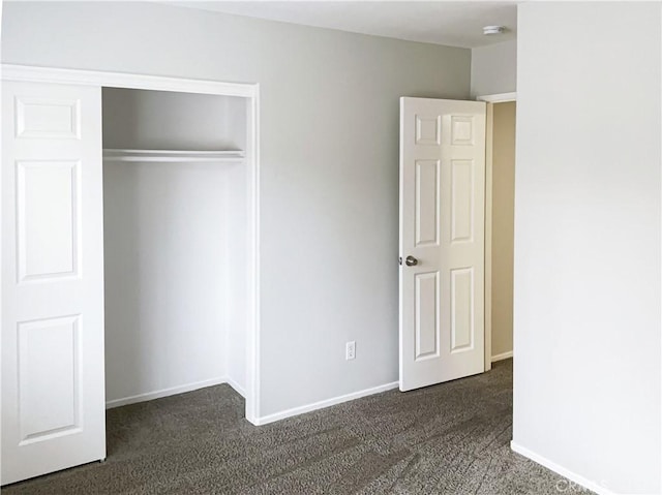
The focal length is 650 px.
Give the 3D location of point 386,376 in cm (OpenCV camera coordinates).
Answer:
(37, 86, 432)

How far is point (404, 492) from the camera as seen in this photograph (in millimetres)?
2980

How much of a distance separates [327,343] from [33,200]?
1879mm

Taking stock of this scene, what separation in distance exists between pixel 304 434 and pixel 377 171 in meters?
1.67

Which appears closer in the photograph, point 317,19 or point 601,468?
point 601,468

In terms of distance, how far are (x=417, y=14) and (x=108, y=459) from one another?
285 centimetres

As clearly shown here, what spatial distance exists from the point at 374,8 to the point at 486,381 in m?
2.58

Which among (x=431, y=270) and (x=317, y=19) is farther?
(x=431, y=270)

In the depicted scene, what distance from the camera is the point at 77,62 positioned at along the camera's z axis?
304 cm

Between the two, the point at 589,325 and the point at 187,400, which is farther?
the point at 187,400

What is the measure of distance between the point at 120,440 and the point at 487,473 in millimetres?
1958

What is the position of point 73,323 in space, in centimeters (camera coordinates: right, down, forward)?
(-125, 37, 316)

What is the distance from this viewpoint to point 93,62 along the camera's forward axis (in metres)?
3.09

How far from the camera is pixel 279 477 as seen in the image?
10.3 feet

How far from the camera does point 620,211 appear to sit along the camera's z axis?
9.11ft

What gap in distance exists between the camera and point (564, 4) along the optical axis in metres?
2.97

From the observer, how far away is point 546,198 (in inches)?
123

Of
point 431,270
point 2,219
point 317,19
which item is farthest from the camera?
point 431,270

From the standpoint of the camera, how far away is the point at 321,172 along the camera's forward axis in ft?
12.7

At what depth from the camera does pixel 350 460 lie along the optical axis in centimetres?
331

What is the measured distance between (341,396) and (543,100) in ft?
7.06

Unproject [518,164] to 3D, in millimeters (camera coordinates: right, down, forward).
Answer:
(941, -415, 3246)

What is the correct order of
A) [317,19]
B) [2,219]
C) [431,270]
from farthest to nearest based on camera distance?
[431,270] > [317,19] > [2,219]
